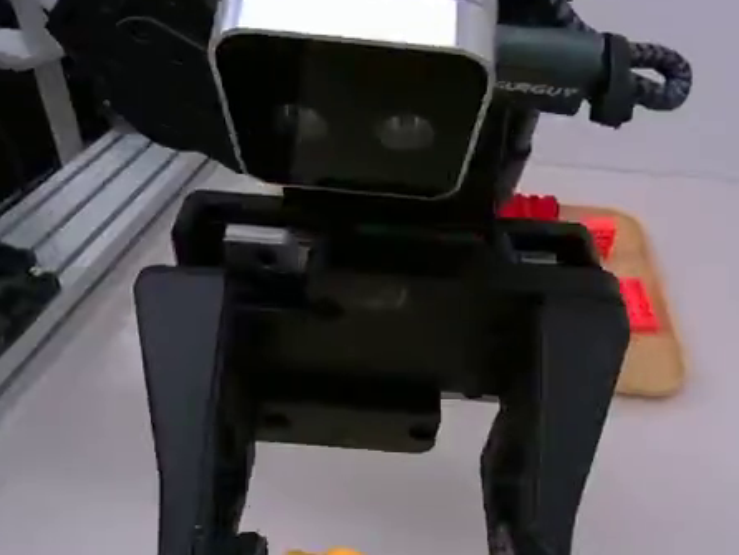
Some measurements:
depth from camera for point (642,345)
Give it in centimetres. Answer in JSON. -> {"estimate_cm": 51.0}
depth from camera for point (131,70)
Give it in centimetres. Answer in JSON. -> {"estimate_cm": 20.9}
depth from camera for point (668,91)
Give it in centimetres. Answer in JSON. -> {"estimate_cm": 11.1}
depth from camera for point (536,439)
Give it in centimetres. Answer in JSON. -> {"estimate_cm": 12.4}
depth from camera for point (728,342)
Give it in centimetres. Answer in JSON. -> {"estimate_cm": 52.1}
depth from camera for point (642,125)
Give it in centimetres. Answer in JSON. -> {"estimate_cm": 74.0}
